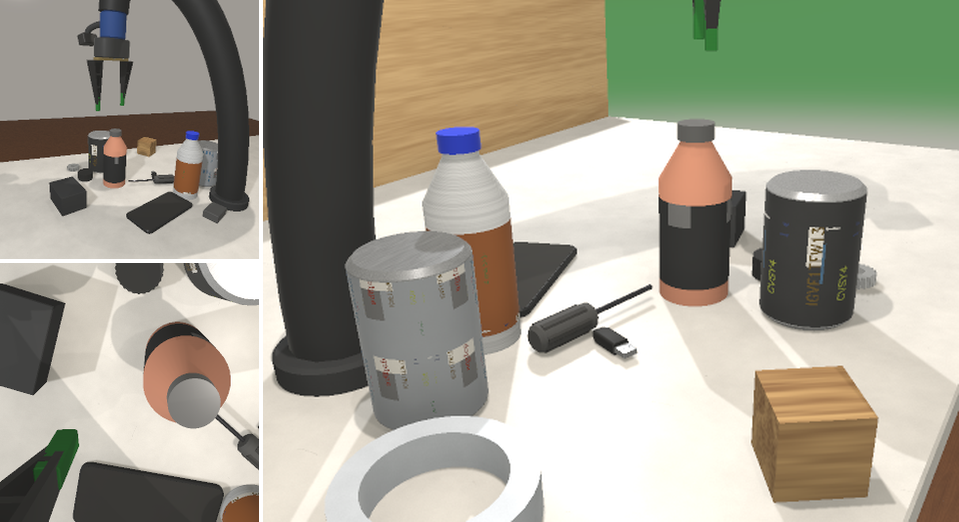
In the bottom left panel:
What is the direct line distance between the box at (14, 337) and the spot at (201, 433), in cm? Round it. 20 centimeters.
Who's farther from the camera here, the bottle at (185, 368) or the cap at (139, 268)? The cap.
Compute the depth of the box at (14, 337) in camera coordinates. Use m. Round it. 0.31 meters.
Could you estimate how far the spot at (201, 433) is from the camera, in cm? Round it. 37 centimeters.
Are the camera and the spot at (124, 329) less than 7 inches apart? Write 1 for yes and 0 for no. 0
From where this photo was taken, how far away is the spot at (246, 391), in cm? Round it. 36 centimeters.
